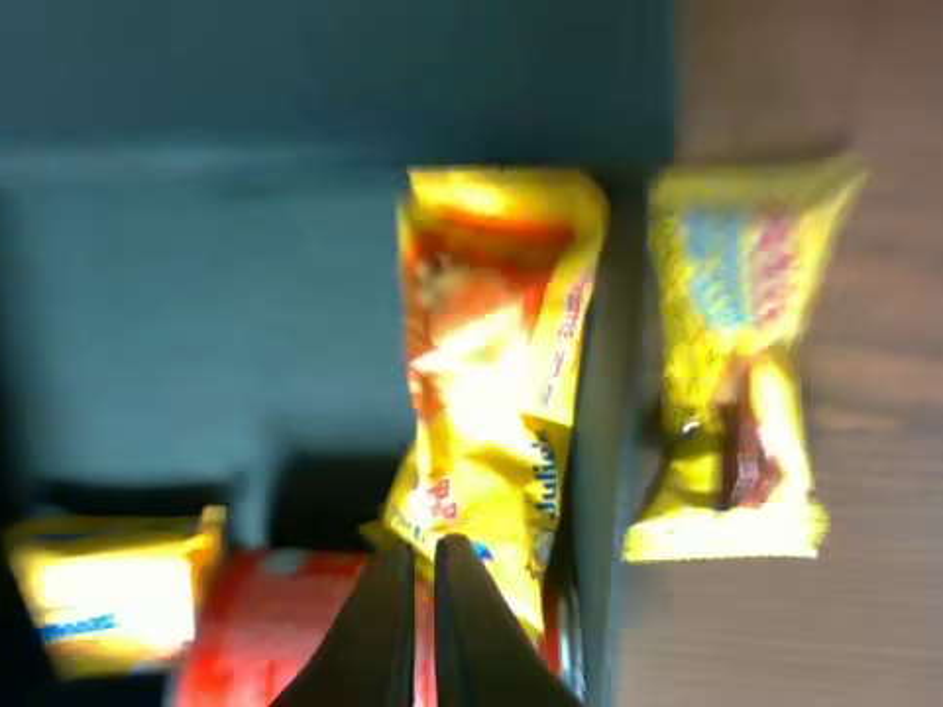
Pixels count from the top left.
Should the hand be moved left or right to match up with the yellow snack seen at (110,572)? left
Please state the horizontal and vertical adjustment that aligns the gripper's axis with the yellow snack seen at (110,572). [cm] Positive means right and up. (-10, -8)
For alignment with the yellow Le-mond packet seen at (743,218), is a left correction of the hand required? no
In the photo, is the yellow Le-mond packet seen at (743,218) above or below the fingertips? above
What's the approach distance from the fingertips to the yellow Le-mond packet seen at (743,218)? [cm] 9
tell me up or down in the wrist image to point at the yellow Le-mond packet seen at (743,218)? up
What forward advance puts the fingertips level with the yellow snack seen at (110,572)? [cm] 8
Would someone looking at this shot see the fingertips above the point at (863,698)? yes
